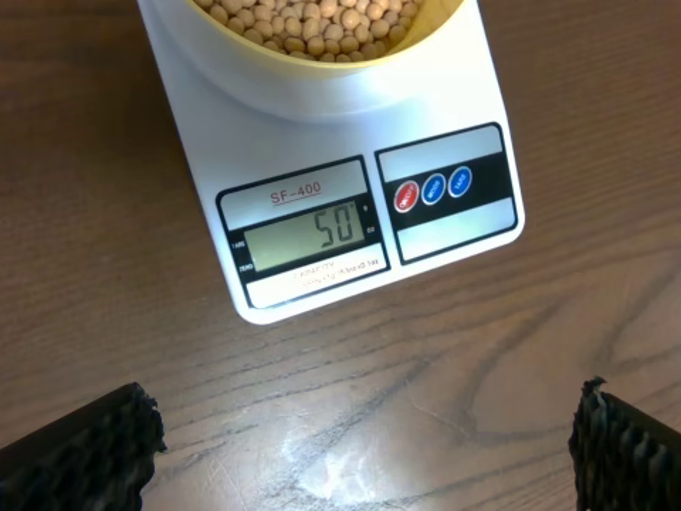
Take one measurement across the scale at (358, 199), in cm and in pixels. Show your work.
Real size ≈ 15.1 cm
Opposite edges: (189, 166), (494, 72)
Size in pixels = √((494 − 189)² + (166 − 72)²) = 319 px
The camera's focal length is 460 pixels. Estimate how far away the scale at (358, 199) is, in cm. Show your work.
Depth = focal length × real size / size in pixels = 460 × 15.1 / 319 = 21.8 cm
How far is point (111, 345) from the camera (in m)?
0.204
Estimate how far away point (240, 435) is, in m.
0.219
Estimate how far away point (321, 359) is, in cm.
22.9
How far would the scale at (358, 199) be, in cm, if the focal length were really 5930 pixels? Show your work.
Depth = focal length × real size / size in pixels = 5930 × 15.1 / 319 = 280.7 cm
